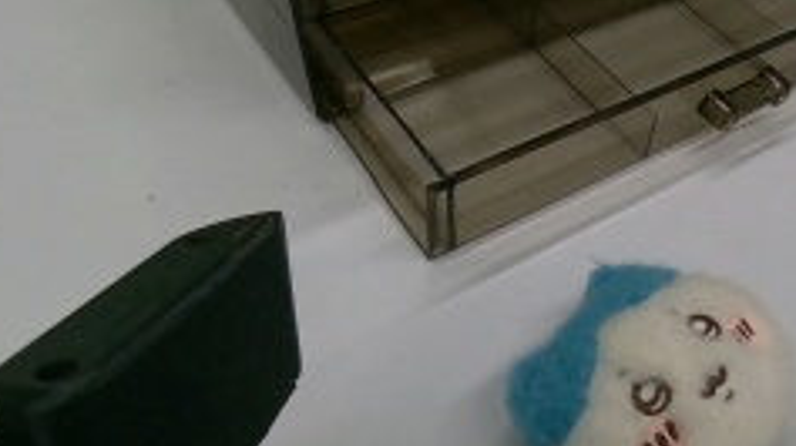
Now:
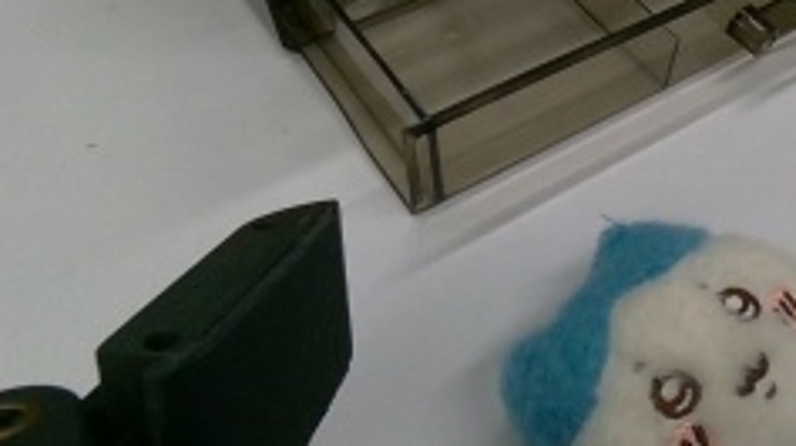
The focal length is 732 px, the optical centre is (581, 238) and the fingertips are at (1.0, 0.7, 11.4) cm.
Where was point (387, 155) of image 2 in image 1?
[408, 210]
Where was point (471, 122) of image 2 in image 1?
[482, 182]
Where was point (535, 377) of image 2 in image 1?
[536, 384]
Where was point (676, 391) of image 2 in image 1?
[652, 394]
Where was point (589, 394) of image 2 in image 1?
[581, 396]
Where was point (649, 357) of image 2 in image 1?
[630, 366]
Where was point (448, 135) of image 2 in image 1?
[463, 192]
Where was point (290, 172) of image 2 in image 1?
[321, 223]
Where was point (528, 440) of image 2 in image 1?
[530, 438]
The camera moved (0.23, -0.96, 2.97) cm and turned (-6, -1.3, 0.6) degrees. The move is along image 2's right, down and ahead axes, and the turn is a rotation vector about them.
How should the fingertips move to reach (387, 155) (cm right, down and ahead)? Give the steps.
Same point in image 1: (408, 210)
Lens distortion: small
Corrected for the turn = (408, 210) rotated by (6, 1.3, -0.6) degrees = (423, 135)
Disparity in x = 423 − 387 = 36 px
Pixels from centre = 423 − 581 = -158 px
Depth = (focal length × move right − pixels from centre × move ahead) ÷ disparity = (732 × 0.23 − (-158) × 2.97) ÷ 36 = (168.36 − (-469.26)) ÷ 36 = 637.62 ÷ 36 = 17.7 cm
Right of the camera = (x − centre x) × depth ÷ focal length = (387 − 581) × 17.7 ÷ 732 = -4.7 cm
Down from the camera = (y − centre y) × depth ÷ focal length = (155 − 238) × 17.7 ÷ 732 = -2.0 cm
Offset = (right, down, depth) − fingertips = (-4.7, -2.0, 17.7) − (1.0, 0.7, 11.4) = (-5.7, -2.7, 6.3) cm
Would the fingertips close on that exact spot? no
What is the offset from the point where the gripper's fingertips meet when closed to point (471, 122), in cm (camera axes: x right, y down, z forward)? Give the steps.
Same point in image 1: (482, 182)
Lens distortion: small
Corrected for the turn = (482, 182) rotated by (6, 1.3, -0.6) degrees = (497, 105)
Disparity in x = 497 − 471 = 26 px
Pixels from centre = 497 − 581 = -84 px
Depth = (focal length × move right − pixels from centre × move ahead) ÷ disparity = (732 × 0.23 − (-84) × 2.97) ÷ 26 = (168.36 − (-249.48)) ÷ 26 = 417.84 ÷ 26 = 16.1 cm
Right of the camera = (x − centre x) × depth ÷ focal length = (471 − 581) × 16.1 ÷ 732 = -2.4 cm
Down from the camera = (y − centre y) × depth ÷ focal length = (122 − 238) × 16.1 ÷ 732 = -2.6 cm
Offset = (right, down, depth) − fingertips = (-2.4, -2.6, 16.1) − (1.0, 0.7, 11.4) = (-3.4, -3.3, 4.7) cm
Would the fingertips close on that exact spot? no
